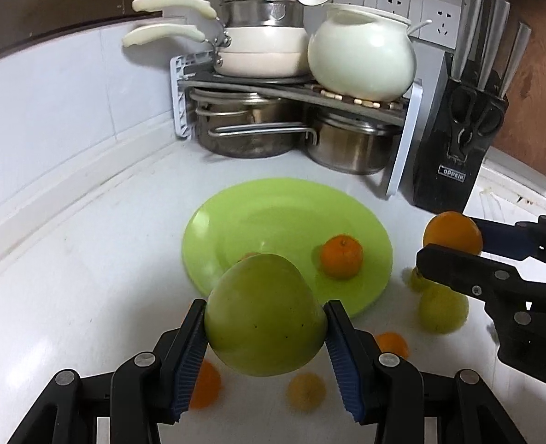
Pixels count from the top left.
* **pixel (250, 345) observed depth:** 9 cm
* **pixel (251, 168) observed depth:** 44 cm
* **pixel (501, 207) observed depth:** 41 cm
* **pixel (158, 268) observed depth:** 27 cm
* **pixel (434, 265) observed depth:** 12 cm
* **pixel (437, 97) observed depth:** 32 cm
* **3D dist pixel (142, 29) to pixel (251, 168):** 29 cm
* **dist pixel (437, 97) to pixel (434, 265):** 32 cm
